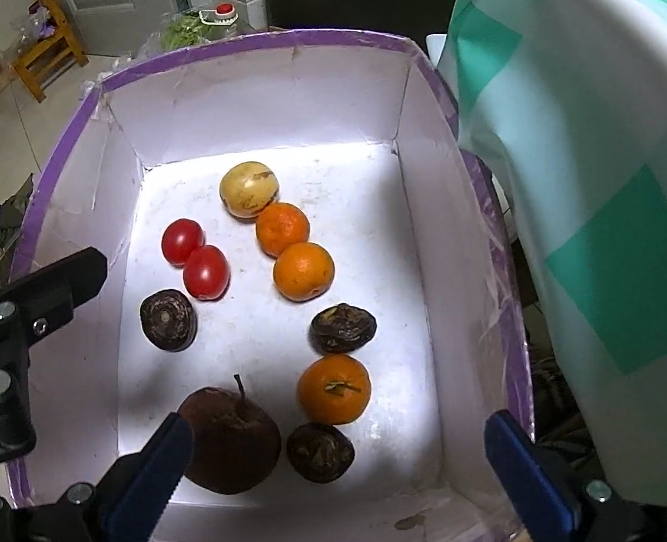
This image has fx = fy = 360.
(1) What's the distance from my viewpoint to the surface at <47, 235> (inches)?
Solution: Approx. 7.4 inches.
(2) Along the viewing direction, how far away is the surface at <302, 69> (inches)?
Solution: Approx. 9.4 inches.
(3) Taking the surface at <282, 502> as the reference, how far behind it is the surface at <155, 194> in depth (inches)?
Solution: Approx. 3.4 inches.
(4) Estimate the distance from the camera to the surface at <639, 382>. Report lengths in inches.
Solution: Approx. 3.5 inches.
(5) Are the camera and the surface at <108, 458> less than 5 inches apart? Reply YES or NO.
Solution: NO.
